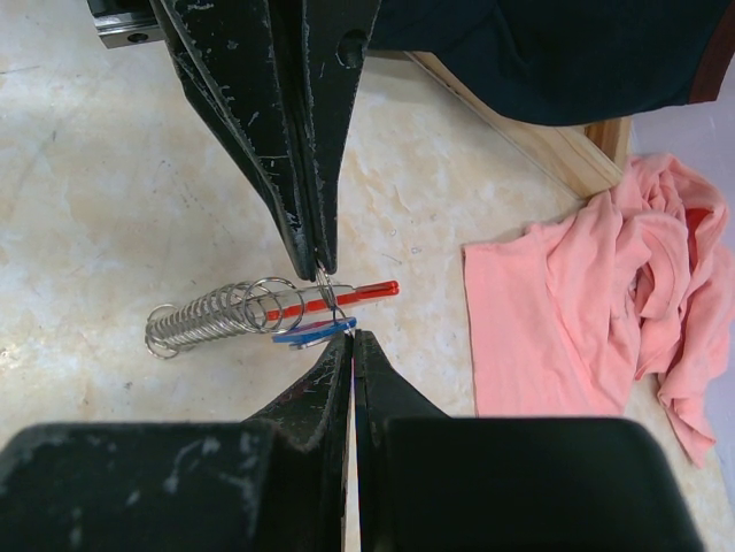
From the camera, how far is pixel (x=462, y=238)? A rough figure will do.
40 cm

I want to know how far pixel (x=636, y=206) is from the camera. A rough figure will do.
50 cm

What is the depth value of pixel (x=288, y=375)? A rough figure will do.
30 cm

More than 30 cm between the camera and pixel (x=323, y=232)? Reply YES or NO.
NO

